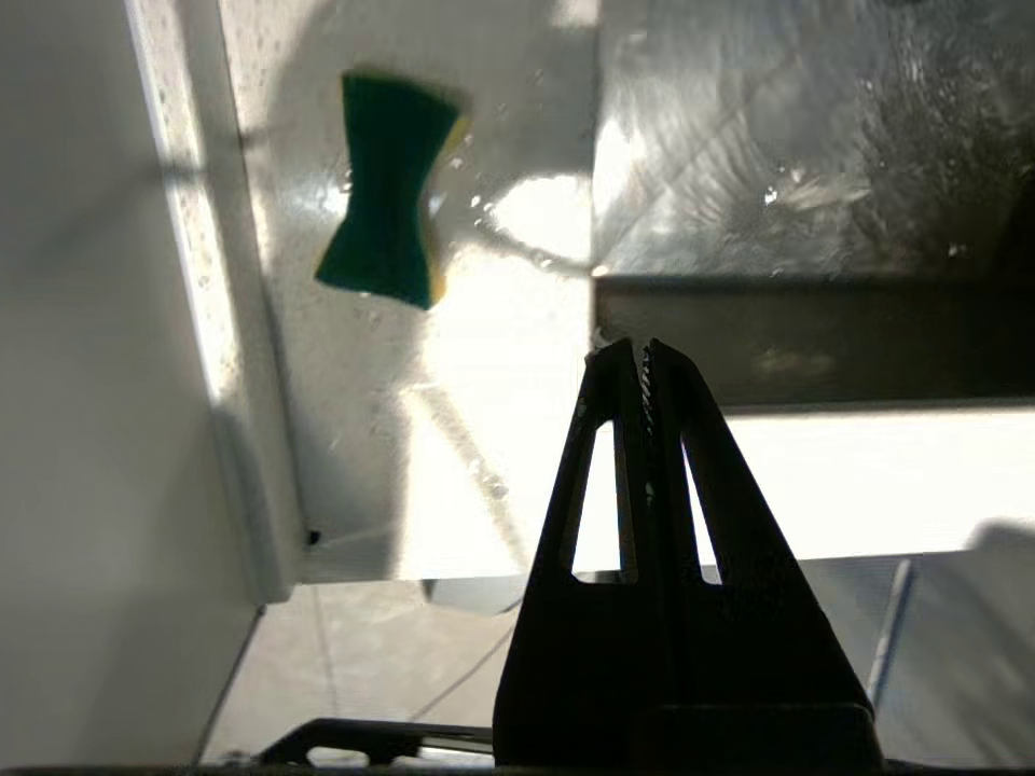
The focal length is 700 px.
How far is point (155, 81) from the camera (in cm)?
24.1
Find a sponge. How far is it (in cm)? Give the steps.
Position in the image: (402, 122)
Endpoints: (377, 293), (406, 79)
Apparent span = sqrt((406 - 377)^2 + (293 - 79)^2) = 216 px
True span: about 8.9 cm
Depth = focal length * true span / apparent span = 700 * 8.9 / 216 = 28.8 cm
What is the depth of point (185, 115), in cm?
25.5
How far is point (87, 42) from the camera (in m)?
0.219
